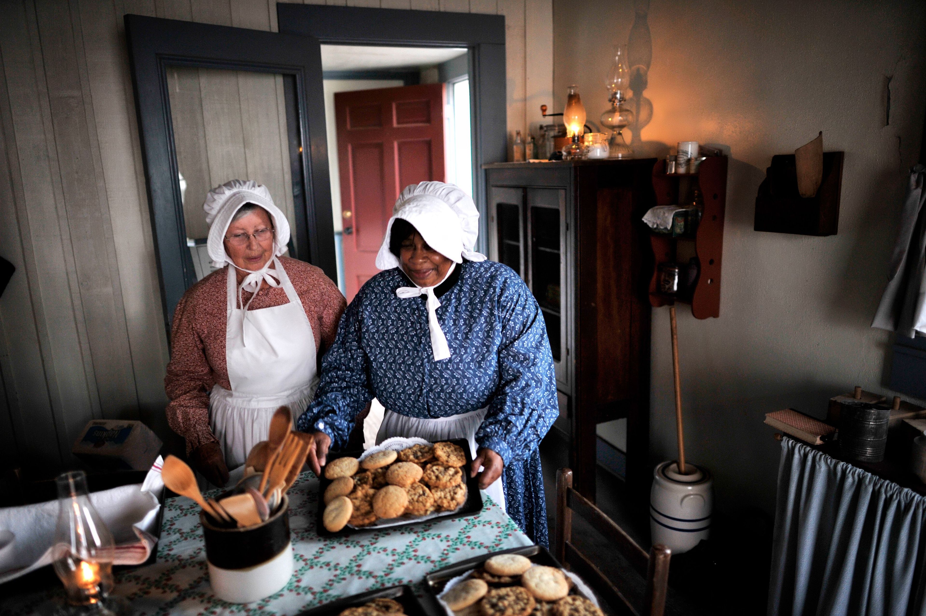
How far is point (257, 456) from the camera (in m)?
1.161
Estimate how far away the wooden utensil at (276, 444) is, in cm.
113.1
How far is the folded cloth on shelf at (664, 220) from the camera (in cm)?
261.3
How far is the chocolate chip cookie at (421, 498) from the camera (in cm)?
126.0
